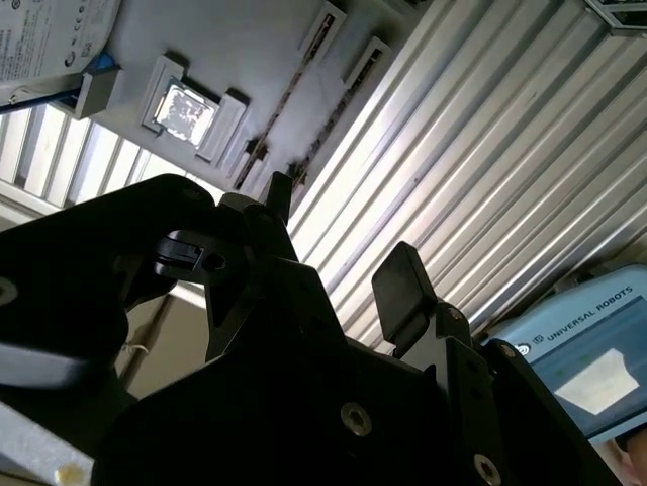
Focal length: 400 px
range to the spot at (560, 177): 32.4cm
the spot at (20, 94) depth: 21.1cm
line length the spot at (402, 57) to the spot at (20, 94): 23.4cm
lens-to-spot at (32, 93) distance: 22.0cm
